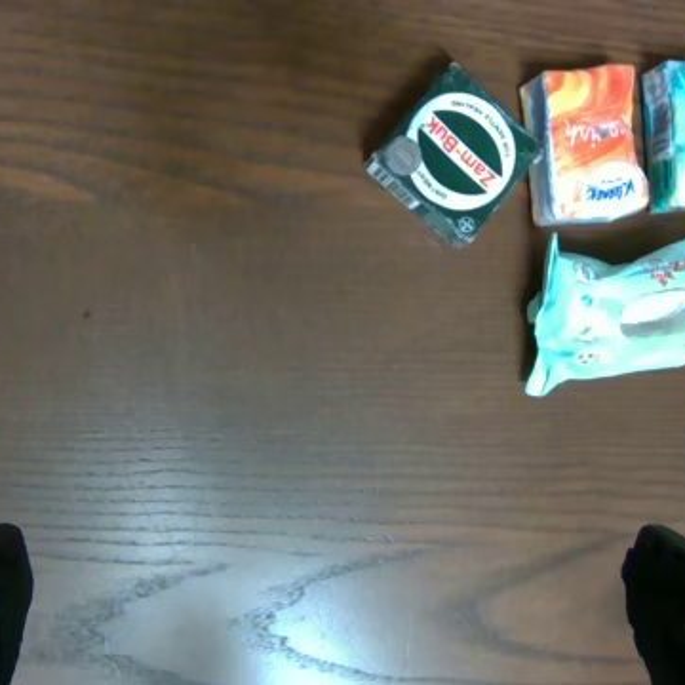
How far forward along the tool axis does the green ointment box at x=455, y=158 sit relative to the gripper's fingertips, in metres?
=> 0.233 metres forward.
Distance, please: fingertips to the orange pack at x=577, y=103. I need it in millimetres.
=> Around 281 millimetres, I'd say.
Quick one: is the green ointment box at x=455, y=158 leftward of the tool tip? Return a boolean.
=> false
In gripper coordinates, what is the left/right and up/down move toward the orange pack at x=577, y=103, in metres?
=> The gripper should go 0.124 metres right and 0.045 metres up.
